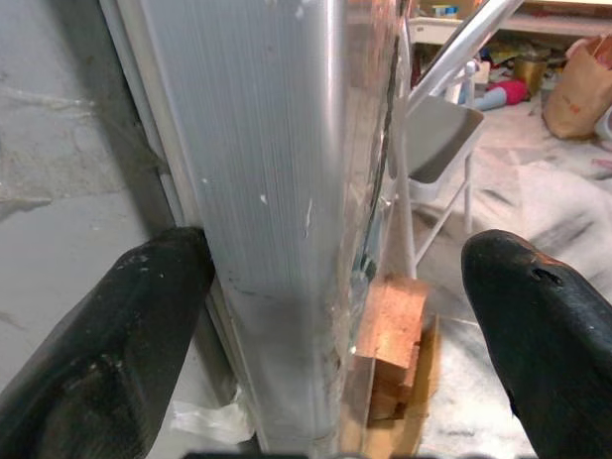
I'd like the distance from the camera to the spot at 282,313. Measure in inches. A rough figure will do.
4 in.
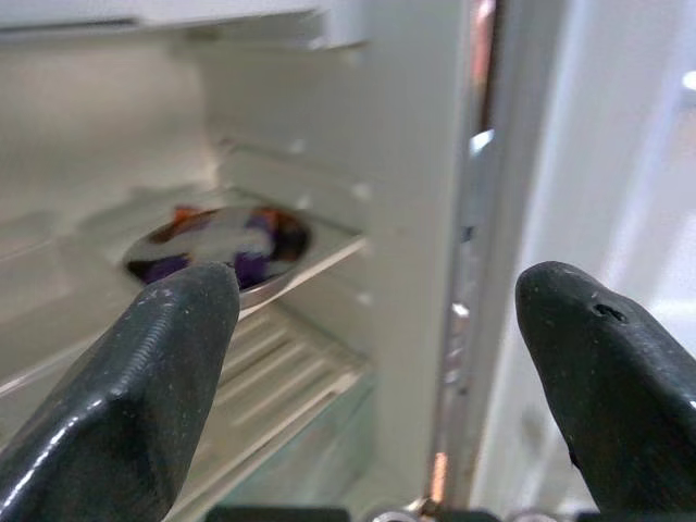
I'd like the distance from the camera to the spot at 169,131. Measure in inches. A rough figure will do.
21 in.
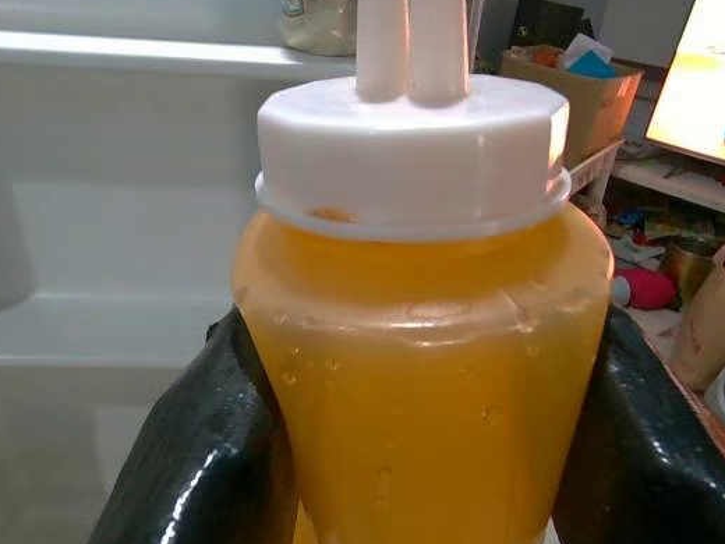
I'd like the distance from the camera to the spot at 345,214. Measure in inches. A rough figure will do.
2 in.
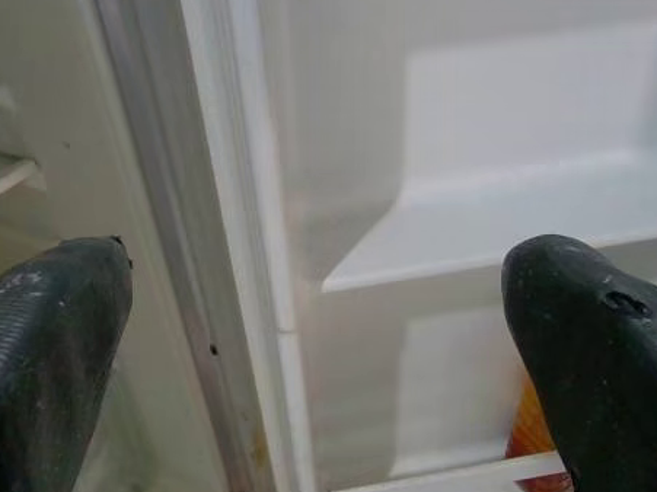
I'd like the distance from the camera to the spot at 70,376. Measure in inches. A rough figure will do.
3 in.
